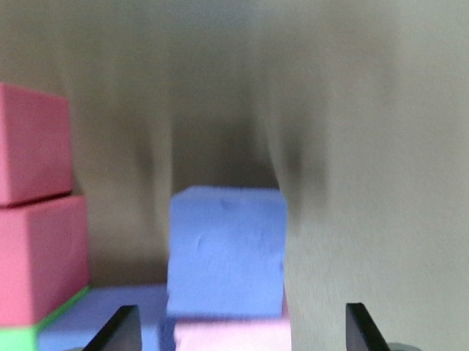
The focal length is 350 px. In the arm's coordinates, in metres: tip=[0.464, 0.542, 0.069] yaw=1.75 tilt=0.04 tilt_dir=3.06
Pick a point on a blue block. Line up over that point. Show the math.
Blue block: pixel (227, 231)
Spot straight below the gripper: (244, 303)
Error right in the image ≈ -0.007 m
Error up in the image ≈ 0.037 m
Image right, in the arm's axes = (cos(yaw), sin(yaw)) = (cos(1.75), sin(1.75)) = (-0.178, 0.984)
Image up, in the arm's axes = (-sin(yaw), cos(yaw)) = (-0.984, -0.178)
Move = error right * image right + error up * image up = -0.007 * (-0.178, 0.984) + 0.037 * (-0.984, -0.178) = (-0.035, -0.013) m
New position = tip + move = (0.464, 0.542) + (-0.035, -0.013) = (0.429, 0.529) m
Distance to move = sqrt((-0.035)^2 + (-0.013)^2) = 0.037 m
Already lined up (within 0.02 m)? 0.037 >= 0.02, so no
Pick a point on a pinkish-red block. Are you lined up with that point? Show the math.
Pinkish-red block: pixel (23, 124)
Spot straight below the gripper: (244, 303)
Error right in the image ≈ -0.114 m
Error up in the image ≈ 0.089 m
Image right, in the arm's axes = (cos(yaw), sin(yaw)) = (cos(1.75), sin(1.75)) = (-0.178, 0.984)
Image up, in the arm's axes = (-sin(yaw), cos(yaw)) = (-0.984, -0.178)
Move = error right * image right + error up * image up = -0.114 * (-0.178, 0.984) + 0.089 * (-0.984, -0.178) = (-0.067, -0.128) m
New position = tip + move = (0.464, 0.542) + (-0.067, -0.128) = (0.397, 0.414) m
Distance to move = sqrt((-0.067)^2 + (-0.128)^2) = 0.144 m
Lined up (within 0.02 m)? 0.144 >= 0.02, so no
